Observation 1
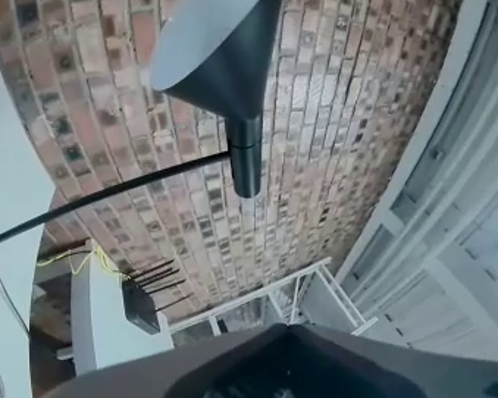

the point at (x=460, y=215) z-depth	4.6 feet
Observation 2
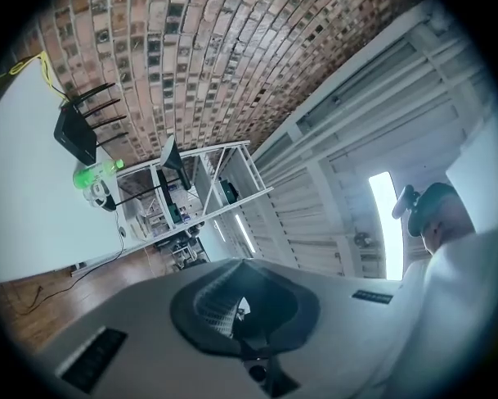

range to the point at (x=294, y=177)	7.6 feet
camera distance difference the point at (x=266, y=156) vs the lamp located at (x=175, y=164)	6.9 feet
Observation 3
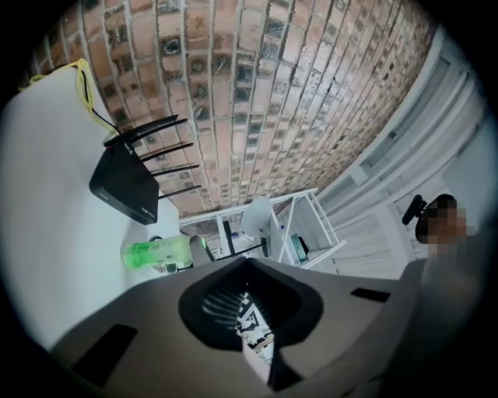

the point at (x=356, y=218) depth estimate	4.1 feet
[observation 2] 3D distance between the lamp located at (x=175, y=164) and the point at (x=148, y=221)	3.9 feet
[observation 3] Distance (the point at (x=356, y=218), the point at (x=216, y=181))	5.9 feet
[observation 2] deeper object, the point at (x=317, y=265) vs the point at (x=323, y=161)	the point at (x=317, y=265)
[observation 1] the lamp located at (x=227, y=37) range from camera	0.4 feet
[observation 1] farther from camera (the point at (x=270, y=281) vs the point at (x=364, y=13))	the point at (x=270, y=281)
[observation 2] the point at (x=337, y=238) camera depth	5.2 feet
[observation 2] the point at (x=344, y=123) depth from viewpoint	3.2 feet
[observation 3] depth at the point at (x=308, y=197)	3.9 feet
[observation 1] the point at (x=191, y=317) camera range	4.7 feet
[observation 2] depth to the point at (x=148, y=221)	4.0 feet
